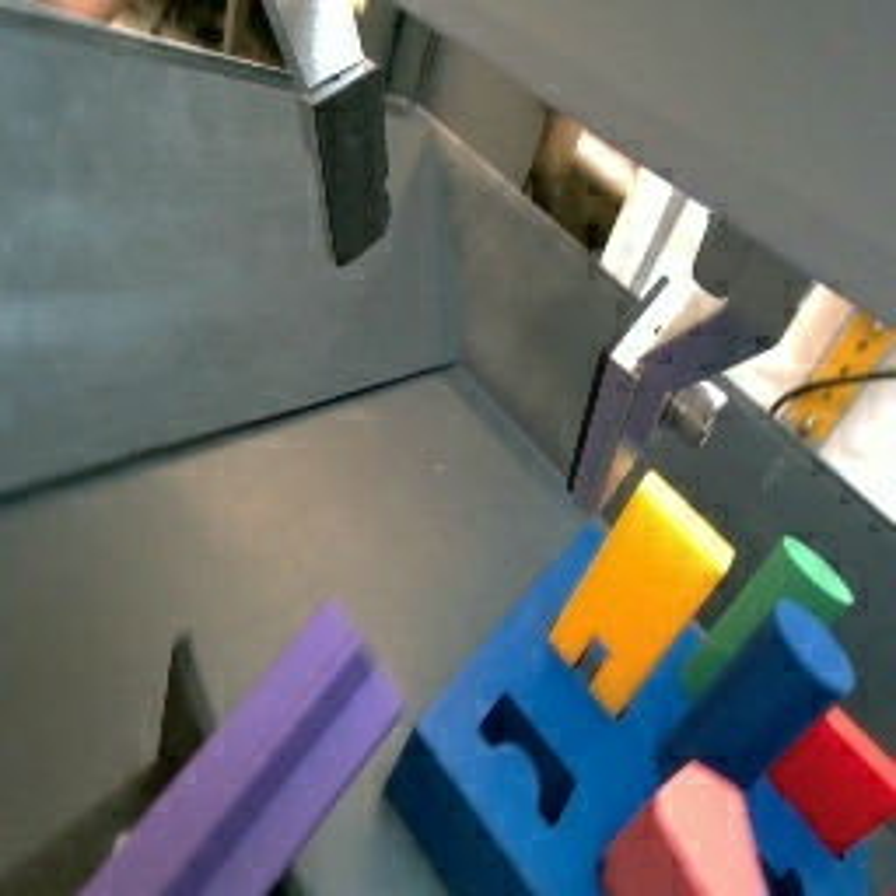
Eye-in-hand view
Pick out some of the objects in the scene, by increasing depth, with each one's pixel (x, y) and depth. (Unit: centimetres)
pink block: [694, 838]; 22.7 cm
blue cylinder: [792, 670]; 25.2 cm
blue shape sorter board: [512, 782]; 26.9 cm
yellow block: [659, 561]; 28.8 cm
green cylinder: [796, 572]; 30.7 cm
red block: [834, 775]; 31.9 cm

